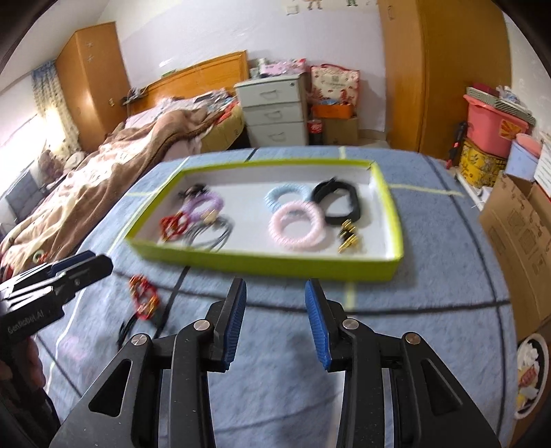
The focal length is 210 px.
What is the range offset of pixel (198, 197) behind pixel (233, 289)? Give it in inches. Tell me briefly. The distance from the camera to pixel (198, 197) exceeds that to pixel (233, 289) by 6.6 inches.
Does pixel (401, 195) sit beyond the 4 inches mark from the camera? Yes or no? yes
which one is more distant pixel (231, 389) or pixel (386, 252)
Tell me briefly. Between pixel (231, 389) and pixel (386, 252), the more distant from the lens is pixel (386, 252).
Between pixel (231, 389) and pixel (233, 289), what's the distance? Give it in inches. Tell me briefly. Pixel (231, 389) and pixel (233, 289) are 3.2 inches apart.
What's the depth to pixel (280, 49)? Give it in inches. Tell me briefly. The camera is separated from pixel (280, 49) by 45.7 inches.
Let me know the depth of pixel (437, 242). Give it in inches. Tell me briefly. Relative to the camera, pixel (437, 242) sits at a depth of 6.6 inches.
